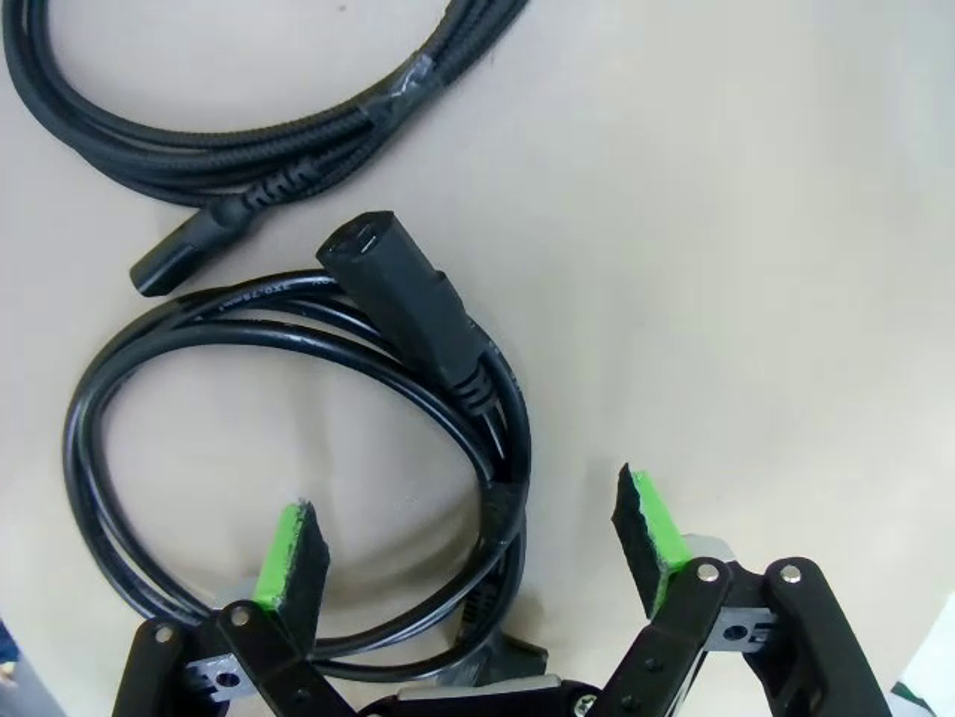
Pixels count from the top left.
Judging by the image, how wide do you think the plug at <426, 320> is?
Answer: Around 20 mm.
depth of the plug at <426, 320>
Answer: Around 121 mm.
